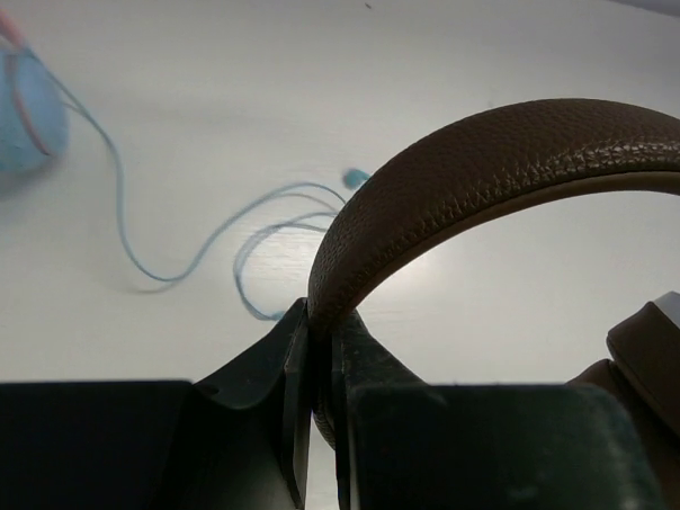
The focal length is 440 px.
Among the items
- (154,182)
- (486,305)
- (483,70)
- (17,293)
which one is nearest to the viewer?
(17,293)

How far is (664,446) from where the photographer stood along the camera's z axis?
5.97 inches

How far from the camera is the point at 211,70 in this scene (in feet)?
1.329

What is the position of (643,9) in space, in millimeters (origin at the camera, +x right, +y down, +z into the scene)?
(441, -357, 636)

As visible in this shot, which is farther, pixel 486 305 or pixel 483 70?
pixel 483 70

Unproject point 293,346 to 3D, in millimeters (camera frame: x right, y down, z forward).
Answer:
(-11, 21, 100)

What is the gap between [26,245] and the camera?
0.328 meters

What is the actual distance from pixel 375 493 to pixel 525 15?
65.7cm

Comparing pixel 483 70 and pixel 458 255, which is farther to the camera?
pixel 483 70

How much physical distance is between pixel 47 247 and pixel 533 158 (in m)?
0.356

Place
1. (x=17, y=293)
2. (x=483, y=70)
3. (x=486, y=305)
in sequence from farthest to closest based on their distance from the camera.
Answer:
1. (x=483, y=70)
2. (x=486, y=305)
3. (x=17, y=293)

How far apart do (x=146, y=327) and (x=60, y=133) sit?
0.509 feet

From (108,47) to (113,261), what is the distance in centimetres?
19.0

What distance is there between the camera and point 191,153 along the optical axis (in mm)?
382

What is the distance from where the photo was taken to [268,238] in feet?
1.268

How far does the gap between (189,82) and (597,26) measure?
1.795 feet

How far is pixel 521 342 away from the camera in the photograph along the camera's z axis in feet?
1.454

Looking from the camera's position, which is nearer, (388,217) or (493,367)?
(388,217)

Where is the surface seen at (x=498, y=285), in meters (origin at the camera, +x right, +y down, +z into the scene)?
(0.162, 0.031, 0.450)

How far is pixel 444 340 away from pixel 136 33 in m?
0.396

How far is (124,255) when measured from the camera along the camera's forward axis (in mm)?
347

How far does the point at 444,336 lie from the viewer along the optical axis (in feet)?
1.371

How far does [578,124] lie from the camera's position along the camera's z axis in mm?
94
